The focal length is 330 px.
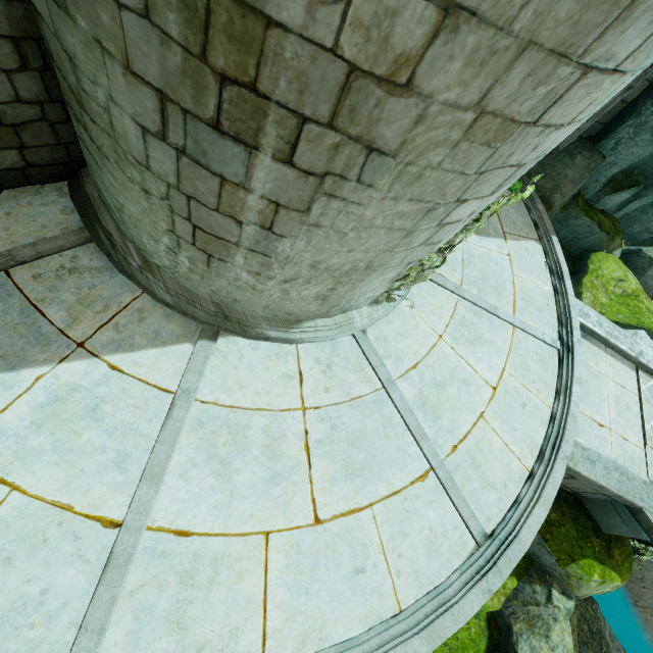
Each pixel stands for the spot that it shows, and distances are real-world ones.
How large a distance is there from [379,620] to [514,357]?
5.06 meters

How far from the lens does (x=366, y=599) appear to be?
161 inches

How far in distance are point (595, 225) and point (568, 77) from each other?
9911mm

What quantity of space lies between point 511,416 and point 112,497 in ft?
20.5

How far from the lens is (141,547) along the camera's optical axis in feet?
11.5

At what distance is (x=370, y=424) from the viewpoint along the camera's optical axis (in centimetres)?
495

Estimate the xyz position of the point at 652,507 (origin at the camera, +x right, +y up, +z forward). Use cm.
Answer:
(625, -347, 626)

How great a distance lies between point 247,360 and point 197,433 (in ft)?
3.68

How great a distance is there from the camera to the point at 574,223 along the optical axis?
9625 millimetres

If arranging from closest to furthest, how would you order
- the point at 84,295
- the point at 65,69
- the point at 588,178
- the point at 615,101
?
1. the point at 65,69
2. the point at 84,295
3. the point at 615,101
4. the point at 588,178

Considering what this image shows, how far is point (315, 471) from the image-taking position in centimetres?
441

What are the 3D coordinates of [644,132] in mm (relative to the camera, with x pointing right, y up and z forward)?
(7426, 4542, 7629)

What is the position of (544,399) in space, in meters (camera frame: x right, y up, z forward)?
(4.32, -1.45, 6.48)

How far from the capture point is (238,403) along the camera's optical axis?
14.4ft

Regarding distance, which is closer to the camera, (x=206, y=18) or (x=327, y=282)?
(x=206, y=18)

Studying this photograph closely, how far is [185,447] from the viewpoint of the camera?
13.0ft

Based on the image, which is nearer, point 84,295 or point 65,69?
point 65,69

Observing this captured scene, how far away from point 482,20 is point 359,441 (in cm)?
452

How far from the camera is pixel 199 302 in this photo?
177 inches

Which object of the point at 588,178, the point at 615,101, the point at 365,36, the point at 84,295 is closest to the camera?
the point at 365,36

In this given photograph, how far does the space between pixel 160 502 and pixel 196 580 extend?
0.91 metres

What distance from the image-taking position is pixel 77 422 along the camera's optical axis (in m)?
3.68
